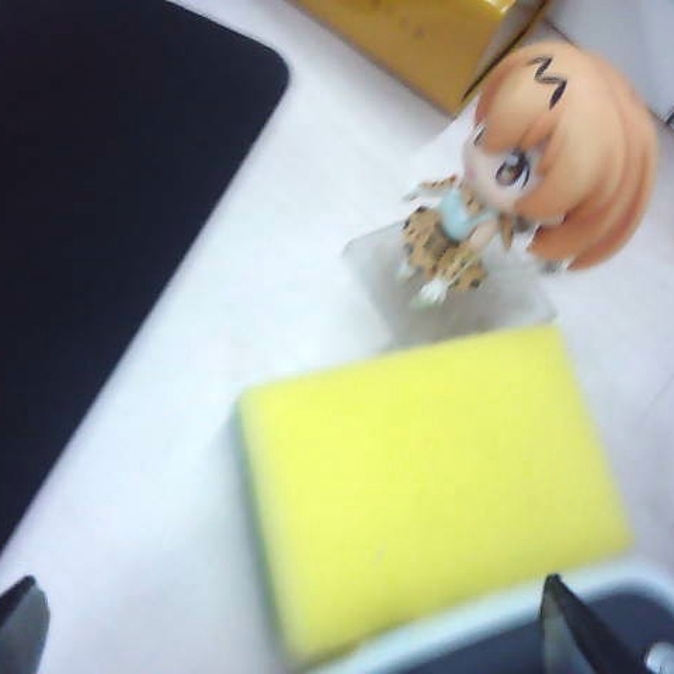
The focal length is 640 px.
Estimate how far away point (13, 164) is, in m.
0.22
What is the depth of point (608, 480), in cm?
18.5
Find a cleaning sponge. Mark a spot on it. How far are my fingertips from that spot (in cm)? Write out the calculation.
Where the fingertips would meet: at (291, 583), depth ~ 9.6 cm
Cleaning sponge: at (434, 493), depth ~ 17.3 cm
Forward = object depth - fingertip depth = 17.3 - 9.6 = 7.7 cm
Right of the fingertips ~ 3.2 cm
Down from the fingertips ~ 0.6 cm
Straight-line distance = sqrt(forward**2 + right**2 + down**2) = sqrt(7.7**2 + 3.2**2 + 0.6**2) = 8.4 cm
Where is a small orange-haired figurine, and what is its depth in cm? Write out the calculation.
Pixel: (539, 169)
Opposite edges: (464, 151), (616, 249)
Apparent size = sqrt((616 - 464)**2 + (249 - 151)**2) = 181 px
Actual size ~ 5.1 cm
Distance from the camera = focal length * actual size / apparent size = 640 * 5.1 / 181 = 18.0 cm
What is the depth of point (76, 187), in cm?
22.3
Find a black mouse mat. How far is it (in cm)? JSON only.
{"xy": [21, 267], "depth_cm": 20.7}
